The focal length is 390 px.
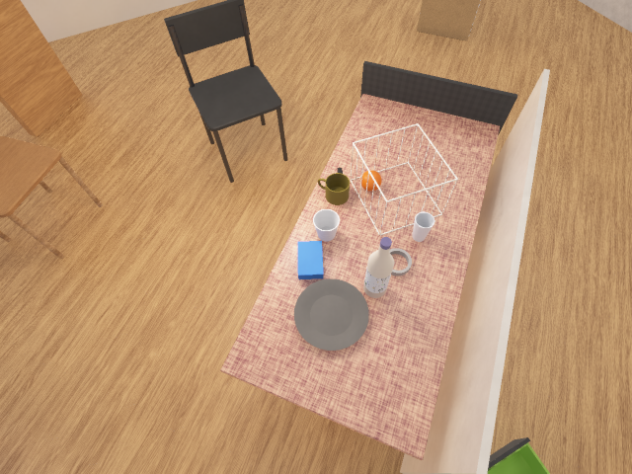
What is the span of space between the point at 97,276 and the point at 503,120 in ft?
7.183

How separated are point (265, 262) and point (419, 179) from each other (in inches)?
39.78

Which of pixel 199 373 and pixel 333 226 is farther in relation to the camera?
pixel 199 373

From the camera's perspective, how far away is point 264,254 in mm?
2180

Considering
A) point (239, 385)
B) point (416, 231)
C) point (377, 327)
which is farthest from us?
point (239, 385)

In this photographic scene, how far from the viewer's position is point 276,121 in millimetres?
2736

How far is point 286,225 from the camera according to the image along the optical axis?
7.467 ft

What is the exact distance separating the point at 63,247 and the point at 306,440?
1.746 metres

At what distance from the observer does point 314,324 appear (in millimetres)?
1224

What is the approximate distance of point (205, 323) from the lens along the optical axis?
197.9cm

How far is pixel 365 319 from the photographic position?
121.1 cm

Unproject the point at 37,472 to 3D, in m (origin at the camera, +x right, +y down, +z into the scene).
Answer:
(-1.199, 1.013, 1.656)

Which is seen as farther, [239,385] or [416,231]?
[239,385]

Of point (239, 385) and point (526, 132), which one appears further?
point (239, 385)

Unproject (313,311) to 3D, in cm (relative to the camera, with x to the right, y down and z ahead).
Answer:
(-0.8, 24.1, 124.6)

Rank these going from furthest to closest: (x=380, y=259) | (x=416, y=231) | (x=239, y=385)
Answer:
(x=239, y=385)
(x=416, y=231)
(x=380, y=259)

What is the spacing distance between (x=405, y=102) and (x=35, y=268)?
2187 millimetres

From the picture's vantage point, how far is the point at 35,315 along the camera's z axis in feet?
6.660

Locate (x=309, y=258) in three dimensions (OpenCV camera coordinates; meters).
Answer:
(-0.022, 0.072, 1.312)

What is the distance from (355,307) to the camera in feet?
4.083

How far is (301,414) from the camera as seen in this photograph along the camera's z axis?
68.64 inches

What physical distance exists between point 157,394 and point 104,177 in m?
1.479

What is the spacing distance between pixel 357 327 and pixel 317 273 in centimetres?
22.0
